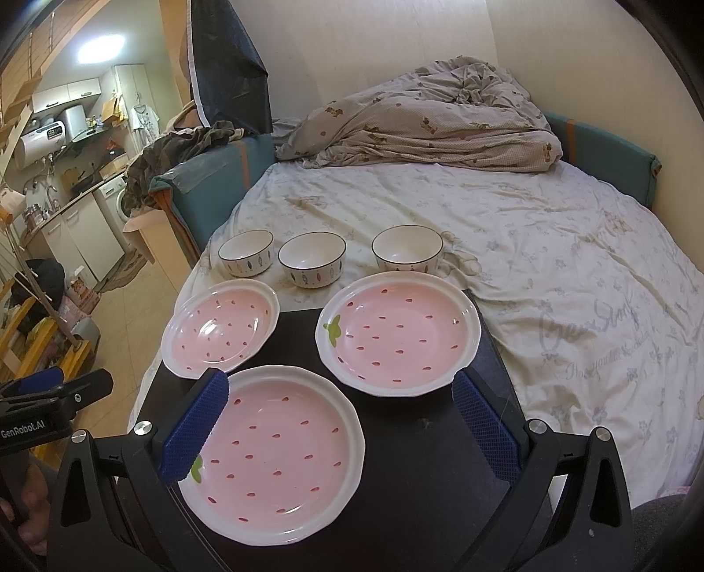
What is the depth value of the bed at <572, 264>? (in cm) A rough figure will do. 35
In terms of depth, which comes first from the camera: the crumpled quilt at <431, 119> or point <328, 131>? crumpled quilt at <431, 119>
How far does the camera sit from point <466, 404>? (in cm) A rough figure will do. 9
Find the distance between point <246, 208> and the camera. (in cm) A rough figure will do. 74
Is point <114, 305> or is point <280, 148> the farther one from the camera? point <114, 305>
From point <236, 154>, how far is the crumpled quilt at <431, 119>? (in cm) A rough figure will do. 74
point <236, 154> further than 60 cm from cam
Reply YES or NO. YES
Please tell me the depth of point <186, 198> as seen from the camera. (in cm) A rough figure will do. 53
